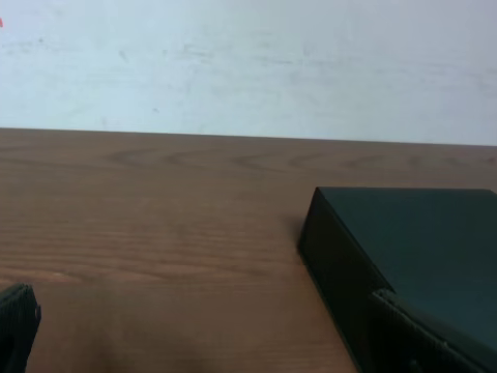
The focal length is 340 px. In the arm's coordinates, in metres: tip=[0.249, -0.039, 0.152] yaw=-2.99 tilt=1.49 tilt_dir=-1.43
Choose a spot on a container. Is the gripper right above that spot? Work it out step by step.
Container: at (417, 254)
Going straight down, the gripper lands: below the picture
Offset right in the picture ≈ 0.172 m
Offset up in the picture ≈ 0.128 m
Picture right, in the arm's axes = (cos(yaw), sin(yaw)) = (cos(-2.99), sin(-2.99)) = (-0.989, -0.151)
Picture up, in the arm's axes = (-sin(yaw), cos(yaw)) = (0.151, -0.989)
Move = offset right × picture right + offset up × picture up = 0.172 × (-0.989, -0.151) + 0.128 × (0.151, -0.989) = (-0.151, -0.153) m
New position = tip + move = (0.249, -0.039) + (-0.151, -0.153) = (0.098, -0.192) m
Length of the move = √((-0.151)² + (-0.153)²) = 0.215 m
Lined up (within 0.02 m)? 0.215 ≥ 0.02, so no
